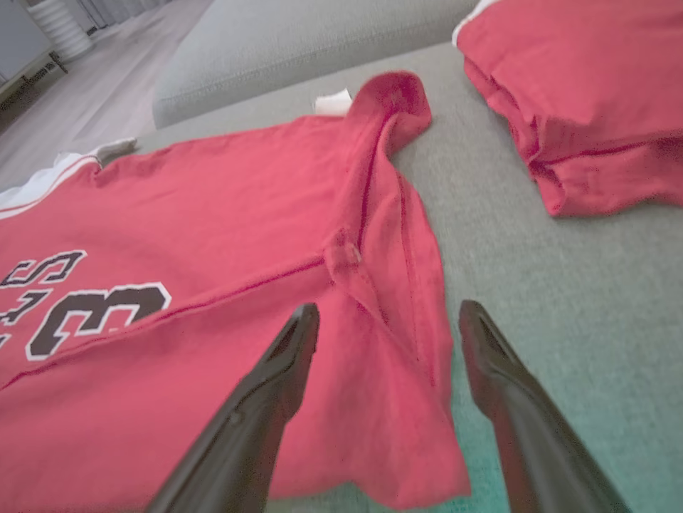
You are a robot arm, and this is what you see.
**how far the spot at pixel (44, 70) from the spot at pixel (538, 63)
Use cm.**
Around 346.5 centimeters

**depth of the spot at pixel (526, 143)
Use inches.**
Around 6.5 inches

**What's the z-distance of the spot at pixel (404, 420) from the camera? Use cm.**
Around 11.1 centimeters

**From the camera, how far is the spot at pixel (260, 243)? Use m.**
Around 0.192 meters

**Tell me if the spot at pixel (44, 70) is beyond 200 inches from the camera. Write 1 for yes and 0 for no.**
0

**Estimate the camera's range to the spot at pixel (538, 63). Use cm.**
Around 17.7 centimeters

